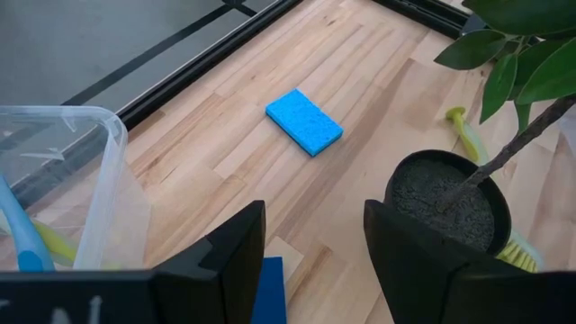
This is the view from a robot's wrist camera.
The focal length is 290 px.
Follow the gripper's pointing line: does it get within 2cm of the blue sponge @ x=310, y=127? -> No
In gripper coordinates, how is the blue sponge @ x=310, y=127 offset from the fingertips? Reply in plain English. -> Move 1.8cm to the right, 3.7cm down and 31.5cm forward.
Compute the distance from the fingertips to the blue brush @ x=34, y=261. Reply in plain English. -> About 26.4cm.
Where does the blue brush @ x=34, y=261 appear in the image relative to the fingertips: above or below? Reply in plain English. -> In the image, the blue brush @ x=34, y=261 is below the fingertips.
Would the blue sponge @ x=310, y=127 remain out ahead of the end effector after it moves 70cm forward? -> No
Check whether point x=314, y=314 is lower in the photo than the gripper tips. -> Yes.
